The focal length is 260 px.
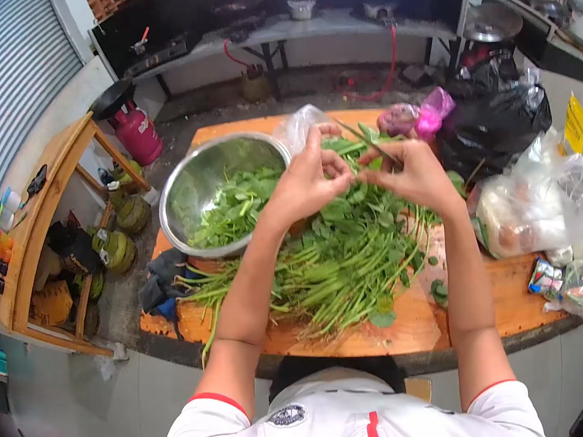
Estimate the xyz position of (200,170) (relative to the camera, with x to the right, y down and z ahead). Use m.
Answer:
(-0.210, -0.108, 0.553)

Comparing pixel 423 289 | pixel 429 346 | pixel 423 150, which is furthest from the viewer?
pixel 423 289

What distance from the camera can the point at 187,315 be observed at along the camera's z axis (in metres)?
0.453

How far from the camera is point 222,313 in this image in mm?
327

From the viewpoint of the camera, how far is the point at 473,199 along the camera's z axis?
1.319 feet

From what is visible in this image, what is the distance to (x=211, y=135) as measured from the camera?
70.3 cm

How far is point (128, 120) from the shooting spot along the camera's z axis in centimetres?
155.1

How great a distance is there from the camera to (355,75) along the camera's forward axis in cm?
173.7

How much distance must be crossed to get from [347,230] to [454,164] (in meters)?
0.279

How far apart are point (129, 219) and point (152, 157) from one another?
26.83 inches

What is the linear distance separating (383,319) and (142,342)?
1.343 metres

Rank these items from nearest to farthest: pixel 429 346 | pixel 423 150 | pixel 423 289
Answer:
pixel 423 150, pixel 429 346, pixel 423 289

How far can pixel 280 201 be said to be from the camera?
0.957 feet

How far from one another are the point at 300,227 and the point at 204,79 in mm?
2119

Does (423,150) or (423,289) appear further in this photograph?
(423,289)

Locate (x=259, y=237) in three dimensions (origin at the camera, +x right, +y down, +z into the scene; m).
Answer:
(-0.037, 0.021, 0.298)

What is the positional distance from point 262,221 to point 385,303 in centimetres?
24.2

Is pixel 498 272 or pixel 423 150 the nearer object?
pixel 423 150

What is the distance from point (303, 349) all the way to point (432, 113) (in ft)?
1.745

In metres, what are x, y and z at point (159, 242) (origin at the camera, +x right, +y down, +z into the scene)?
(-0.307, 0.054, 0.537)

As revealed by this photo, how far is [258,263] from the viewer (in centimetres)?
30.1

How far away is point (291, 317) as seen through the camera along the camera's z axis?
1.244 feet
